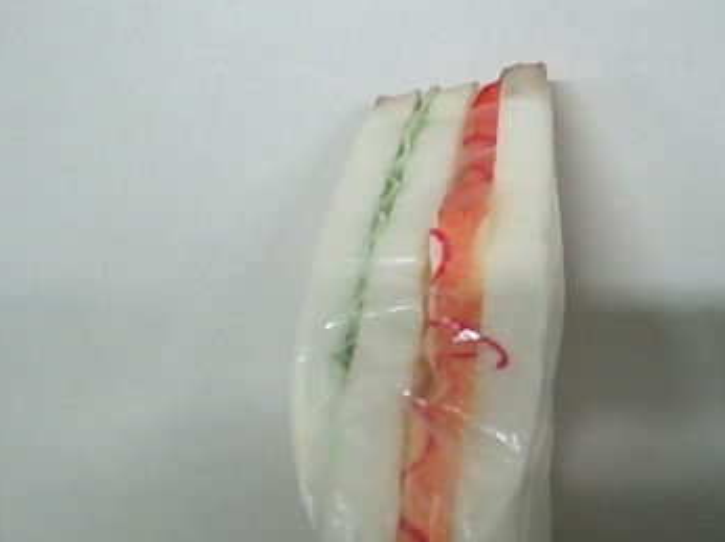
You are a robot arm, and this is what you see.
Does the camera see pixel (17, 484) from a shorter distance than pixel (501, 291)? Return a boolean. False
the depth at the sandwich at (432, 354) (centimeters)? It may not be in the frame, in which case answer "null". 13.9 cm.
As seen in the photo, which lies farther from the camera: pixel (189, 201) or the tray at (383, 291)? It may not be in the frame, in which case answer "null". null
